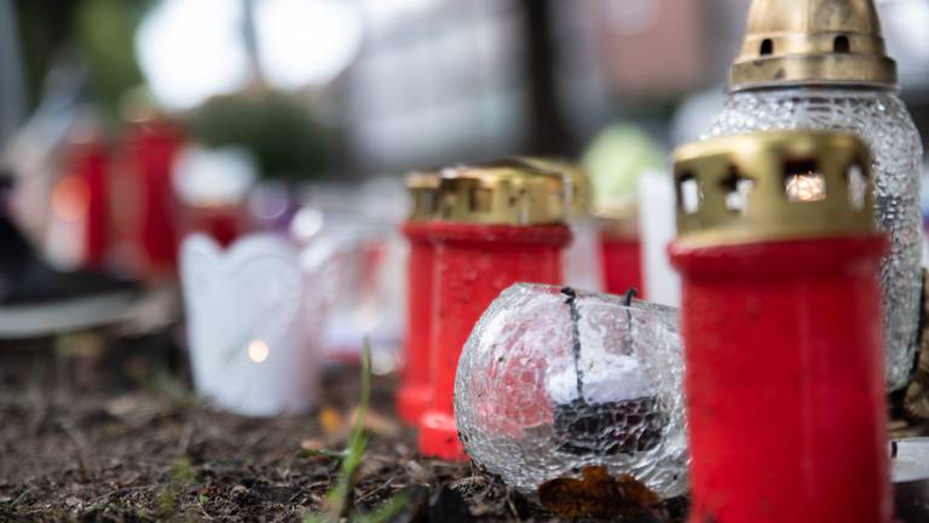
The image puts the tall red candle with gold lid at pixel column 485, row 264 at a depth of 57 cm.
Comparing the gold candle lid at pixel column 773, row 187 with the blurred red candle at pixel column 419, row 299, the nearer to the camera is the gold candle lid.
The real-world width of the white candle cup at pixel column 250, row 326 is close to 7 cm.
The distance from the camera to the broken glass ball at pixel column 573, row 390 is 48 cm.
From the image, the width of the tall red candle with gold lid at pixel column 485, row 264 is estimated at 5 cm.
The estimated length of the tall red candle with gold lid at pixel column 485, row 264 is 12 cm.
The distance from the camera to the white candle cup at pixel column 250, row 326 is 71 cm.
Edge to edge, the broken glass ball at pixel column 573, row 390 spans 8 cm.
